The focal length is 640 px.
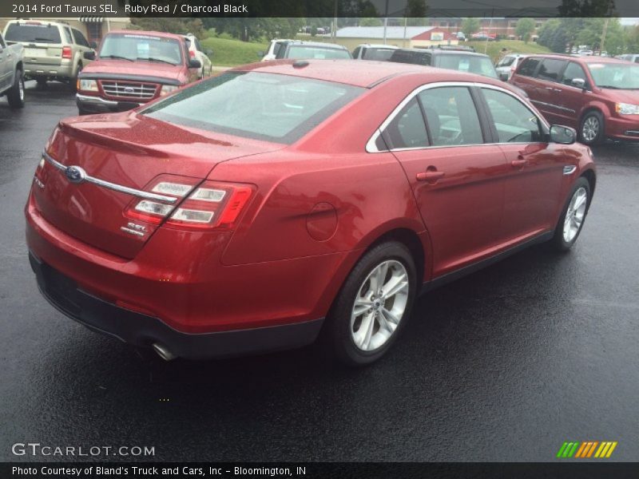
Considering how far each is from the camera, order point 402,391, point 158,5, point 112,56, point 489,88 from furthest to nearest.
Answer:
point 158,5 → point 112,56 → point 489,88 → point 402,391

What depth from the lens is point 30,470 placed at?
268cm

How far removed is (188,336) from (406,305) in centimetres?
150

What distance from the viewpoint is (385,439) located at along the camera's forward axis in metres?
3.02

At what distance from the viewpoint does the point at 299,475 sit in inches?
109

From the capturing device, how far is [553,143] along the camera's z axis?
17.1 ft

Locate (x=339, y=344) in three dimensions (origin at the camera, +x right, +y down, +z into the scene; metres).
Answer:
(0.10, 0.56, 3.41)

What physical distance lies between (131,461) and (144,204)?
3.67 ft

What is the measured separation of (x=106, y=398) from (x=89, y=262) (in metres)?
0.72

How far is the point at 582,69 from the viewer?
44.3ft

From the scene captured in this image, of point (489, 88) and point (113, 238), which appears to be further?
point (489, 88)

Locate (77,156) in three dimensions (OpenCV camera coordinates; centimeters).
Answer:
(-118, -40, 313)

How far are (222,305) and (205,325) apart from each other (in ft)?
0.38

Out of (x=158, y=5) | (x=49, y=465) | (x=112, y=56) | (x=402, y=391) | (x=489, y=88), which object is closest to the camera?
(x=49, y=465)

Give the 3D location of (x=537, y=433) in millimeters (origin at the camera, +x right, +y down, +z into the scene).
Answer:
(1073, 955, 3143)

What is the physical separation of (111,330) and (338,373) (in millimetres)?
1269

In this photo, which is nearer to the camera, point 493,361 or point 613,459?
point 613,459

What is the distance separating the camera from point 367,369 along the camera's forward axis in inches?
144

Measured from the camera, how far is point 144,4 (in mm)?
49656

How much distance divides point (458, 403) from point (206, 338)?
139 cm

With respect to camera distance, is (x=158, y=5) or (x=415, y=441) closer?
(x=415, y=441)

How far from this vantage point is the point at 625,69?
13680 mm

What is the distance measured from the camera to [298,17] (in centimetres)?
7744
